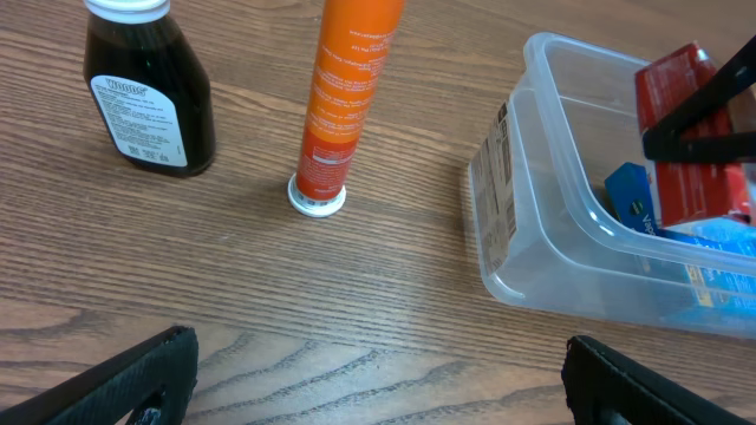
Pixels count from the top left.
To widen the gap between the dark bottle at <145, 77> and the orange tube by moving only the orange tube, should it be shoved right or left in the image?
right
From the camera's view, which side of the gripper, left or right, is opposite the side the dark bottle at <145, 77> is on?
right
